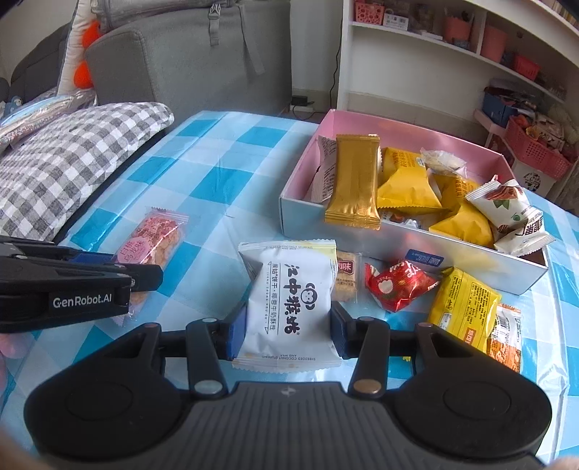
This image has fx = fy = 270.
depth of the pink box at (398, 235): 19 centimetres
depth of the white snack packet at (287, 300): 13 centimetres
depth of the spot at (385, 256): 22 centimetres
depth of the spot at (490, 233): 19 centimetres
